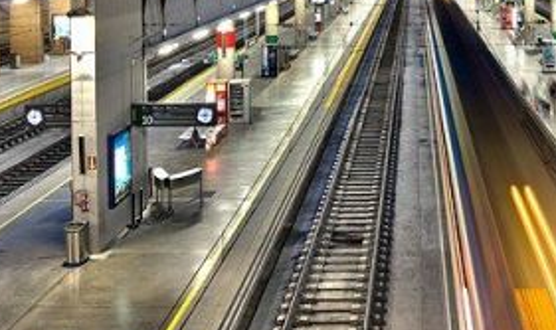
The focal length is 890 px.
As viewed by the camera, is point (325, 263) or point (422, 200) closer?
point (325, 263)

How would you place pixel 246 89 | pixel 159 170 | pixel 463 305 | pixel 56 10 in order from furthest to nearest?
pixel 56 10
pixel 246 89
pixel 159 170
pixel 463 305

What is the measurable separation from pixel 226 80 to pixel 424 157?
9743mm

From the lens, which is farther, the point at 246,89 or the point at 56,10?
the point at 56,10

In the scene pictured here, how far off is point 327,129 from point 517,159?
26.6ft

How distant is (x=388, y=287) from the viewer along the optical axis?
17.1 metres

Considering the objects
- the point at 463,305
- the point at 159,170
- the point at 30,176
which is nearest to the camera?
the point at 463,305

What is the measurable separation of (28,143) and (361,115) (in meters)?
12.5

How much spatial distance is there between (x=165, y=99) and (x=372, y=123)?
9.93 meters

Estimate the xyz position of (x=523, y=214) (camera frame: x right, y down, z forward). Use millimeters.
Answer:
(5926, 1226, 21155)

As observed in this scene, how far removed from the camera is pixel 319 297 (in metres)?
16.6

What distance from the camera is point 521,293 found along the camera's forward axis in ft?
51.3

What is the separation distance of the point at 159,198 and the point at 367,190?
555 centimetres

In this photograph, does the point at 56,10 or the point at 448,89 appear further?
the point at 56,10

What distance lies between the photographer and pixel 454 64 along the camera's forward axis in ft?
166

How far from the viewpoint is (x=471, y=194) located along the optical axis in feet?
75.2

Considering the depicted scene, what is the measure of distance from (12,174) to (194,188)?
23.9 ft

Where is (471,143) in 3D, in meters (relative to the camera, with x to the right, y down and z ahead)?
(6.57, -0.71, 29.75)

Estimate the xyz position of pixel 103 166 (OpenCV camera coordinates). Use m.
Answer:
(-3.74, 0.01, 20.28)

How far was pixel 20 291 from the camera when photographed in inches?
700

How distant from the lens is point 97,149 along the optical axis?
20.2 meters

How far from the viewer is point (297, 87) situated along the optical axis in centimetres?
4296

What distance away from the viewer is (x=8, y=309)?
664 inches
